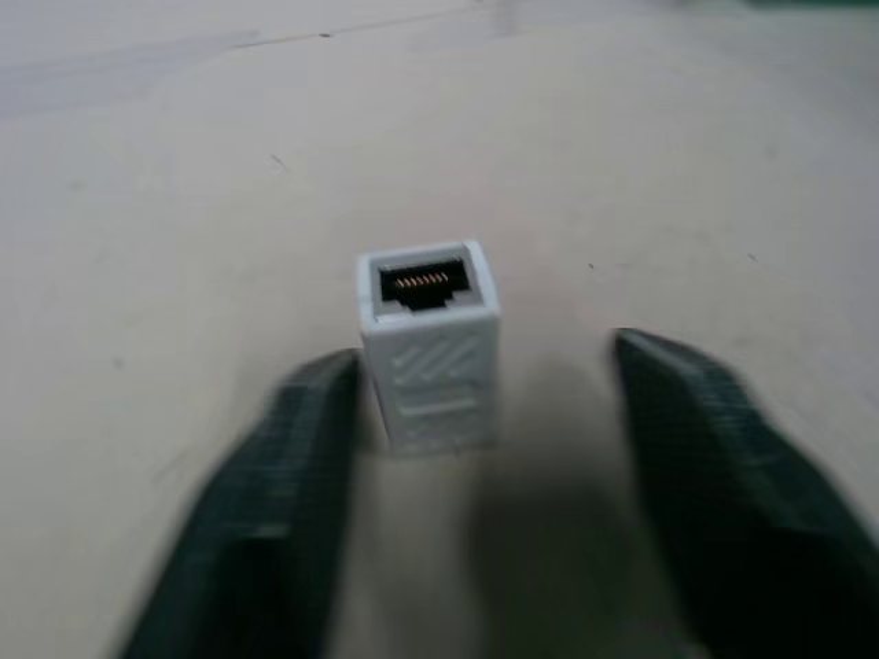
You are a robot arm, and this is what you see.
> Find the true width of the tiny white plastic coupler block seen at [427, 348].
The estimated width of the tiny white plastic coupler block seen at [427, 348] is 2.2cm.
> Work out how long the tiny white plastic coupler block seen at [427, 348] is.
The longest side of the tiny white plastic coupler block seen at [427, 348] is approximately 3.7cm.
